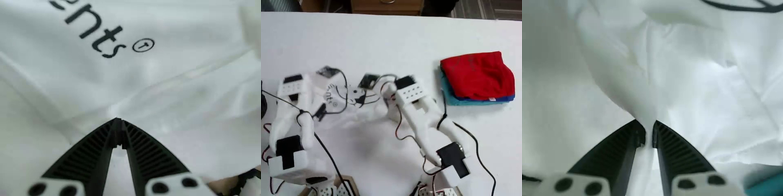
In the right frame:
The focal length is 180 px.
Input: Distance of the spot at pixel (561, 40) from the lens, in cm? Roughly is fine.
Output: 14 centimeters
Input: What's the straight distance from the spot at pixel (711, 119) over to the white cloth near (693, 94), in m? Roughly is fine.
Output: 0.03 meters
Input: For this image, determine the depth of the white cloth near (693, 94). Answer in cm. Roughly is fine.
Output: 15 centimeters
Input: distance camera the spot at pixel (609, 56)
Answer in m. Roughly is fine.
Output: 0.13 meters
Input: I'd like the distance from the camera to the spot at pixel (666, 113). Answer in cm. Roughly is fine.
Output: 15 centimeters
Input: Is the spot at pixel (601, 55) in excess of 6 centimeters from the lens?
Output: Yes
